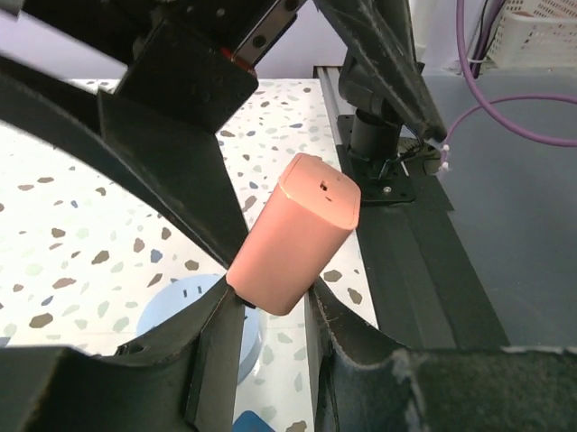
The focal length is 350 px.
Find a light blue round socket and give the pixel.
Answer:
(185,302)

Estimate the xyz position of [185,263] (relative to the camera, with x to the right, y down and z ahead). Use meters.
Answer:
(-0.107, 0.050, 0.367)

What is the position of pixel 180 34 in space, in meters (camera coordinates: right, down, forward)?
(-0.041, -0.069, 0.134)

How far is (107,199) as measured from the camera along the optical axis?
1.417 feet

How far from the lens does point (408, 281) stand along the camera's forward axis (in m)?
0.35

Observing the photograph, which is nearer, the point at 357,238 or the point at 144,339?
the point at 144,339

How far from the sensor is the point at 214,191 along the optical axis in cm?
15.2

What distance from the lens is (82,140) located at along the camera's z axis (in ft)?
0.42

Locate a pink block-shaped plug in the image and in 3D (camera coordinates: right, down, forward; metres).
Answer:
(297, 231), at (0.003, 0.004, 0.102)

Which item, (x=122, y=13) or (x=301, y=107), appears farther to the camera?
(x=301, y=107)

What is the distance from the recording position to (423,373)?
1.24 inches

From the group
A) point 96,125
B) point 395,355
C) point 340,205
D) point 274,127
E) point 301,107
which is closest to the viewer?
point 395,355

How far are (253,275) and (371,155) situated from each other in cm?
38.2

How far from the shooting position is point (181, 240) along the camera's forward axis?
1.277ft

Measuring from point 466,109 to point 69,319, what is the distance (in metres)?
0.63

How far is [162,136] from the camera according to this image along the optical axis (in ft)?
0.49

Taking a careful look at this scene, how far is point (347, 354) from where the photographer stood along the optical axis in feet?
0.20

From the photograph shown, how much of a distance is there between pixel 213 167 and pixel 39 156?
0.46m

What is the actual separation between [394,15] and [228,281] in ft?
0.33
